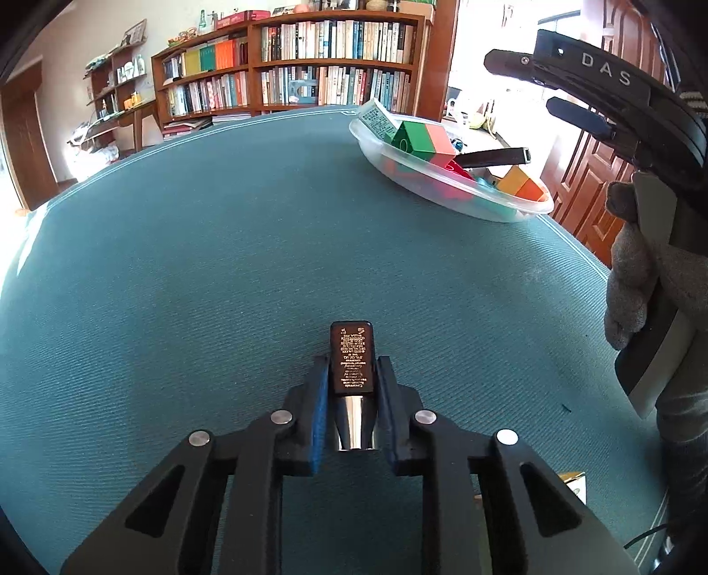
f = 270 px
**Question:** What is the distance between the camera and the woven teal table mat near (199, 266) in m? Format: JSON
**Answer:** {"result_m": 0.164}

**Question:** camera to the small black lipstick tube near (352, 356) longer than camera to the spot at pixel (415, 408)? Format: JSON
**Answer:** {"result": true}

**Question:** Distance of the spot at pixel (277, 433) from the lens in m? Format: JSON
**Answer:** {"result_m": 0.069}

